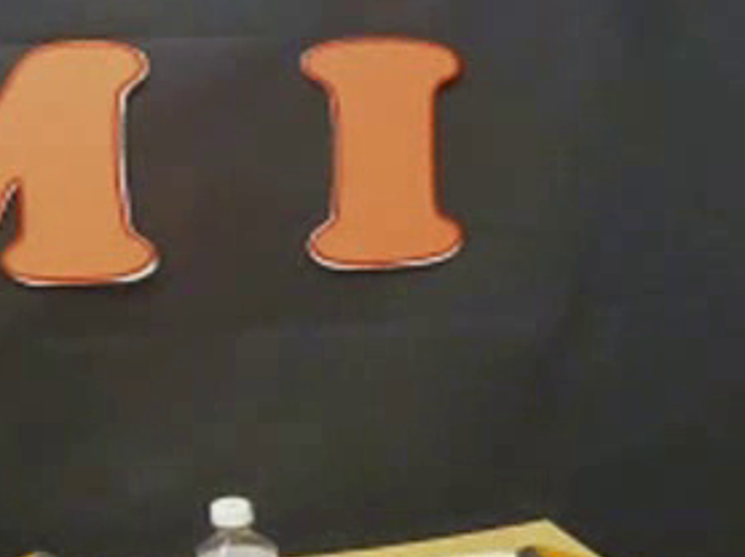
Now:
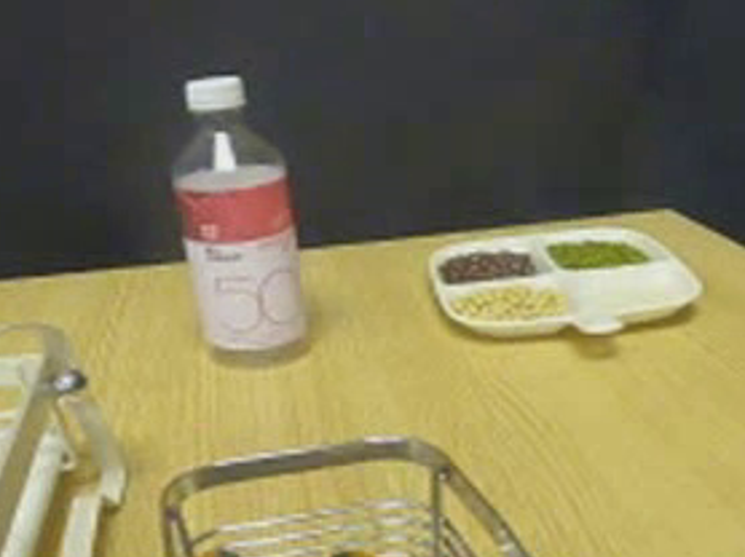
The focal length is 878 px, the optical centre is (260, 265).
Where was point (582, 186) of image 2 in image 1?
[481, 503]
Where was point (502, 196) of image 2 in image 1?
[419, 516]
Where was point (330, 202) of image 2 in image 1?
[283, 520]
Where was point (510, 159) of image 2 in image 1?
[425, 485]
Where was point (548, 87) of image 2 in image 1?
[458, 429]
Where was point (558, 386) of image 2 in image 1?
out of view
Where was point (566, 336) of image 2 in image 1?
out of view
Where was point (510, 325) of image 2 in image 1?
out of view
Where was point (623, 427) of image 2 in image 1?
out of view
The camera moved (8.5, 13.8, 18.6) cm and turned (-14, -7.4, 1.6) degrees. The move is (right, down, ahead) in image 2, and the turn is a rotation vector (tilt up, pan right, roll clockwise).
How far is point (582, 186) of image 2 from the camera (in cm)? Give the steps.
Match in image 1: (481, 503)
Lens distortion: too large to triangulate
Depth by eye ≈ 69.8 cm
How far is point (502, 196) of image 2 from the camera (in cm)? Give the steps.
Match in image 1: (419, 516)
Lens distortion: too large to triangulate
Depth by eye ≈ 70.2 cm
